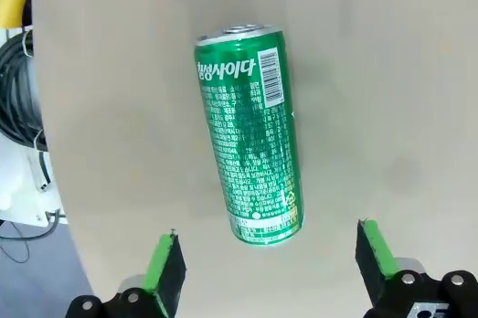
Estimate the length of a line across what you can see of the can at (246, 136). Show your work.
Physical size ≈ 4.8 cm
Opposite edges: (211, 142), (295, 129)
Size in pixels = √((295 − 211)² + (142 − 129)²) = 85 px
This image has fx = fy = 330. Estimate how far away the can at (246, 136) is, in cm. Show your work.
Depth = focal length × physical size / size in pixels = 330 × 4.8 / 85 = 18.6 cm
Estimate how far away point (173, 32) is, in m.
0.20
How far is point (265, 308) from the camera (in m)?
0.29
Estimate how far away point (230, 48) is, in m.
0.15
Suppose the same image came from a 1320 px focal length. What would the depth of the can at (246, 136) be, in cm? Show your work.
Depth = focal length × physical size / size in pixels = 1320 × 4.8 / 85 = 74.5 cm
